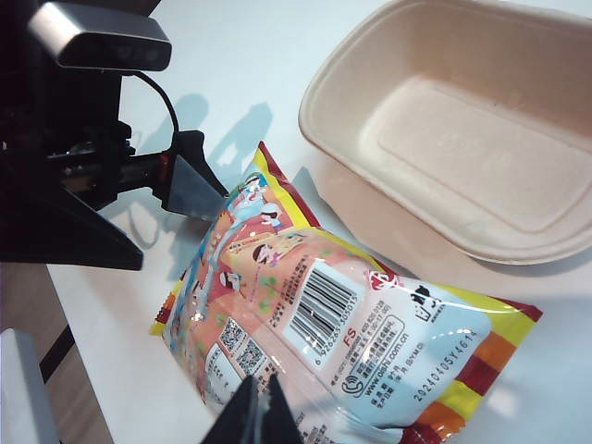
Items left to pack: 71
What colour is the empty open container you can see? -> Light beige
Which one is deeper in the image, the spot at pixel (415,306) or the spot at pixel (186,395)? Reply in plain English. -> In this photo, of the spot at pixel (186,395) and the spot at pixel (415,306), the more distant one is the spot at pixel (186,395).
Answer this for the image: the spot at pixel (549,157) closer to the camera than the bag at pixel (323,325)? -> no
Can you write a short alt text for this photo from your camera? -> A shiny printed snack bag lies on a white table beside an empty beige container, with dark robotic grippers nearby.
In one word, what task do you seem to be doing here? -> Grasping
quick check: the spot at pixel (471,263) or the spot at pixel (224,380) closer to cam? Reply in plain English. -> In the depth comparison of the spot at pixel (471,263) and the spot at pixel (224,380), the closer one is the spot at pixel (224,380).
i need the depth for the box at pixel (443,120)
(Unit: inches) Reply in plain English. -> The depth of the box at pixel (443,120) is 9.9 inches.
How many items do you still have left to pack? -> I still have 71 items left to pack.
